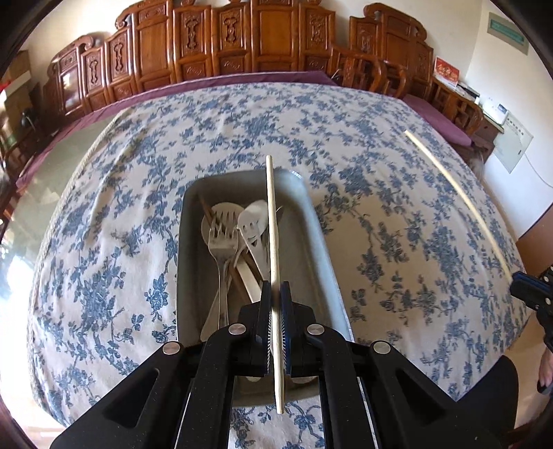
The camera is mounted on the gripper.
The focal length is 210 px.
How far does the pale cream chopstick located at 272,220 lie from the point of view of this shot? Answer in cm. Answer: 15.0 cm
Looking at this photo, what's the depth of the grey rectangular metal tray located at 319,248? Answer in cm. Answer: 18.2 cm
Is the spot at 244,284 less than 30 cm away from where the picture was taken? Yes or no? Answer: yes
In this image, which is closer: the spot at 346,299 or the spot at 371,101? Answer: the spot at 346,299
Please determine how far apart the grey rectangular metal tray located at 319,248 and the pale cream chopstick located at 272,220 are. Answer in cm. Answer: 5.6 cm
